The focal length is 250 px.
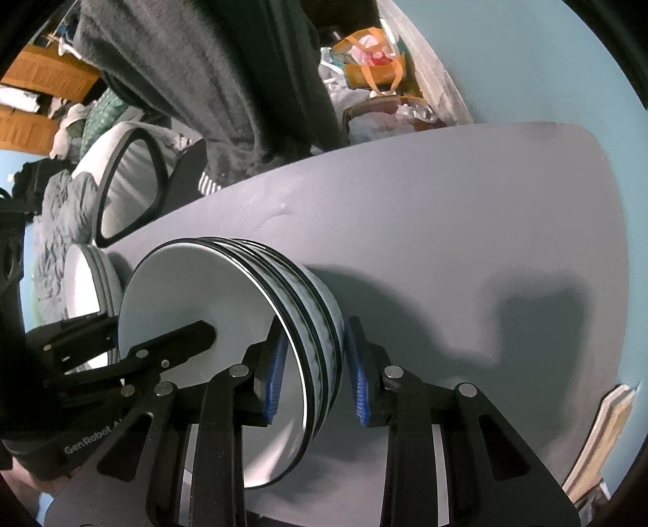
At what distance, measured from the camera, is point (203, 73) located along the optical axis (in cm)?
20.9

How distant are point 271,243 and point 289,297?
8.9 centimetres

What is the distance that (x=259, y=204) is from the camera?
0.184 meters

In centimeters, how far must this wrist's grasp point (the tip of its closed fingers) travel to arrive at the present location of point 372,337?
4.5

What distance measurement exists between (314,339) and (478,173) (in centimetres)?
14.6

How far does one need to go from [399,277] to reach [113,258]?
0.349 meters

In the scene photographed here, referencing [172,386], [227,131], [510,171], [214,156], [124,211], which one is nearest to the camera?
[172,386]

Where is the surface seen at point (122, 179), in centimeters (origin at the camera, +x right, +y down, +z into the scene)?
(-77.1, -33.3, 73.7)

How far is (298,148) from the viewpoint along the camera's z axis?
15.01 inches

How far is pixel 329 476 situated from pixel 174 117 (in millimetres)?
567

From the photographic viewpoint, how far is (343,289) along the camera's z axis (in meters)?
0.160

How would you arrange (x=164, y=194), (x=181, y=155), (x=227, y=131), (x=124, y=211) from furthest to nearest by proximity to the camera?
(x=181, y=155)
(x=124, y=211)
(x=164, y=194)
(x=227, y=131)

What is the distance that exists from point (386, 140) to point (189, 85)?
0.930 ft

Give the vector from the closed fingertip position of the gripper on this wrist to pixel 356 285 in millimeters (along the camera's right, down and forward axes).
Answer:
(25, -22, 29)

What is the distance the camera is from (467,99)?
1.039 feet

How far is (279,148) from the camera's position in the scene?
1.204 ft

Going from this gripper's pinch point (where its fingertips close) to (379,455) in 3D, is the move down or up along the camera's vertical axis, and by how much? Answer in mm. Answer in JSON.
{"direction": "down", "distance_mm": 102}

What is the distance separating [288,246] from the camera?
0.173 metres

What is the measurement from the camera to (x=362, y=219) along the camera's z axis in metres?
0.159

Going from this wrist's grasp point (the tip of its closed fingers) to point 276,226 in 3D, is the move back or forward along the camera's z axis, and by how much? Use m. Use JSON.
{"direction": "forward", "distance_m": 0.049}

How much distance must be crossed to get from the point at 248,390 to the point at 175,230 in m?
0.195

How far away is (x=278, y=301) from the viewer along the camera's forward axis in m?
0.089

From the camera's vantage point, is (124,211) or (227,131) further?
(124,211)

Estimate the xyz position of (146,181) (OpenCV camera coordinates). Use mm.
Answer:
(-724, -351, 848)

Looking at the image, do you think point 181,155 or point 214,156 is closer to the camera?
point 214,156

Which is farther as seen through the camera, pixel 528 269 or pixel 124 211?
pixel 124 211

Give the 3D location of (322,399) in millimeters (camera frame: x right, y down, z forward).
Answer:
(3, 56, 92)
